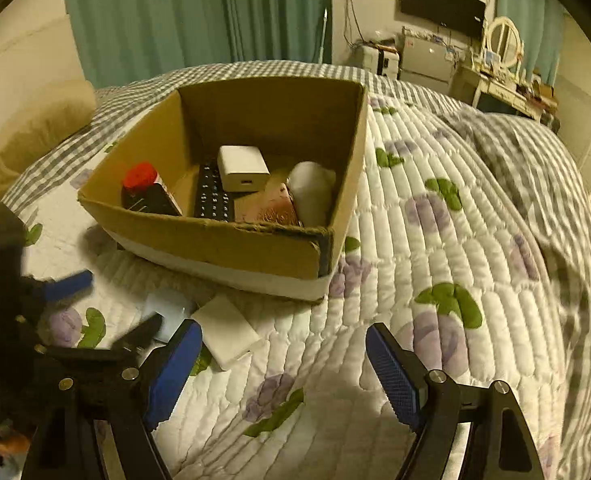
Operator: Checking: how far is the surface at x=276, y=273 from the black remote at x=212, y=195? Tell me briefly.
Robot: Roughly 14.2 centimetres.
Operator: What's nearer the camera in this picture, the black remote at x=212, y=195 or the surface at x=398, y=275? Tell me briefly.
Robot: The surface at x=398, y=275 is the nearer one.
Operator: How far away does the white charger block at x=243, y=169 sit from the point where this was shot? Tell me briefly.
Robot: The white charger block at x=243, y=169 sits about 25.2 centimetres away.
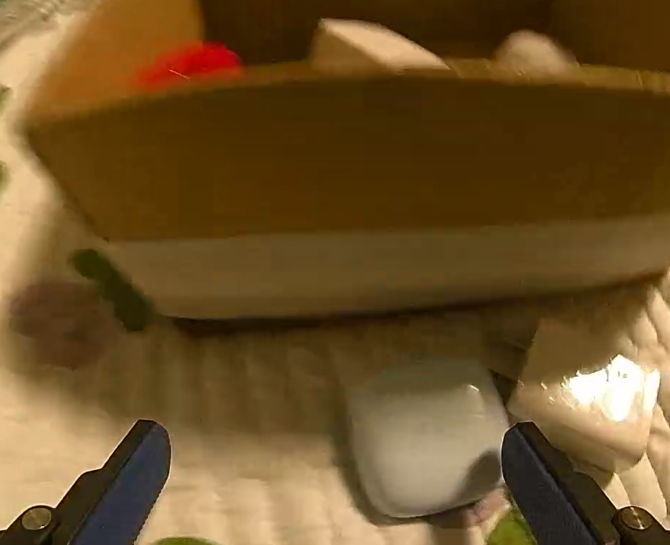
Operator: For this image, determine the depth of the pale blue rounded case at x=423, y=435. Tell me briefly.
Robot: It's 12.2 centimetres away.
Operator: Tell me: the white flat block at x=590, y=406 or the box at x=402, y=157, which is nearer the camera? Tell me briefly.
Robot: The box is the nearer one.
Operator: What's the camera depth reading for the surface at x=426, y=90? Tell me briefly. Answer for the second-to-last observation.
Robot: Roughly 46.0 centimetres.
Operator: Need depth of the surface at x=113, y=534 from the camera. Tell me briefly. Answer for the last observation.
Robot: About 7.1 centimetres from the camera.
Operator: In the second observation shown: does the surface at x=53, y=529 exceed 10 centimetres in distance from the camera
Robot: No.
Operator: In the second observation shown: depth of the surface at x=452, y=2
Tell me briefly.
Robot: 22.4 centimetres or so.
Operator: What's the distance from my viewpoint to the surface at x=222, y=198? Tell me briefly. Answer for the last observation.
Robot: 9.5 centimetres, roughly.
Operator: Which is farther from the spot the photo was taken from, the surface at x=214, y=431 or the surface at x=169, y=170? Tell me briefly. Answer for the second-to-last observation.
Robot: I think the surface at x=169, y=170.
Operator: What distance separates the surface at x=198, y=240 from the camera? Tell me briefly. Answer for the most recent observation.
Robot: Roughly 10.6 centimetres.
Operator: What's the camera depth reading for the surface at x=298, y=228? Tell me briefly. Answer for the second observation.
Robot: I'd estimate 10.6 centimetres.
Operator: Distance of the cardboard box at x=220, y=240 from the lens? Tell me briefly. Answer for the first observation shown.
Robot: About 13.3 centimetres from the camera.
